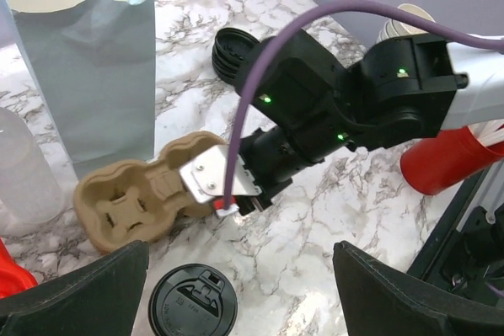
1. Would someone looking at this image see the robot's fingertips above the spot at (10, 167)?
no
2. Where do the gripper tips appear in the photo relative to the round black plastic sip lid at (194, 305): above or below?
above
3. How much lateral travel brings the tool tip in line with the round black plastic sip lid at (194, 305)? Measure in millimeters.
53 millimeters left
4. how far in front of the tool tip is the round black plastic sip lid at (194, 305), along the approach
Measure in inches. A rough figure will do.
2 inches
